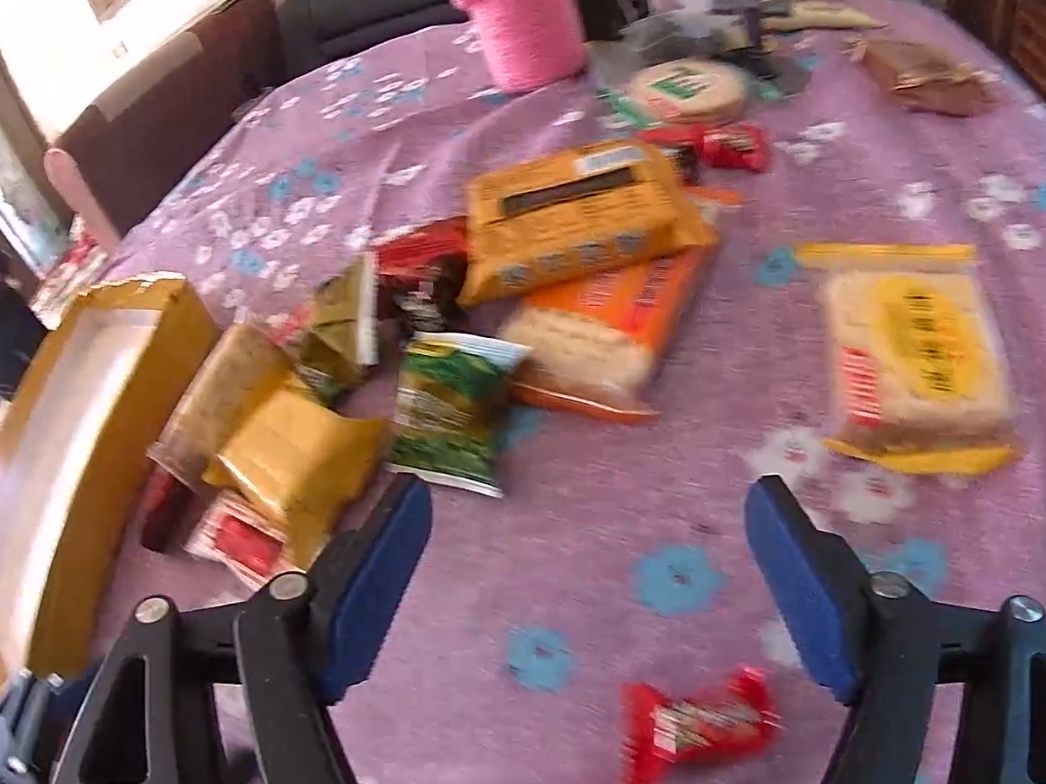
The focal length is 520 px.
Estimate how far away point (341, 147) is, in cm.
34.5
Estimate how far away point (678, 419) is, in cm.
18.2
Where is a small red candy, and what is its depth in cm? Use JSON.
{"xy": [700, 726], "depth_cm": 10.6}
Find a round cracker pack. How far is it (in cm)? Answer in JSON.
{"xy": [687, 88], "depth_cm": 30.1}
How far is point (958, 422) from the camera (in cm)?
13.8
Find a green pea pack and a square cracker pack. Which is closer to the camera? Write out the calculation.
Green pea pack: at (454, 405), depth ≈ 17.6 cm
Square cracker pack: at (911, 354), depth ≈ 15.5 cm
Depths: 15.5 < 17.6
Closer to the camera: square cracker pack
